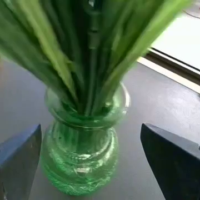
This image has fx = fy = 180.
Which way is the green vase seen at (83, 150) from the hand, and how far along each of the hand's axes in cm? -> 0.7 centimeters to the left, 2.4 centimeters down and 1.5 centimeters forward in the gripper frame.
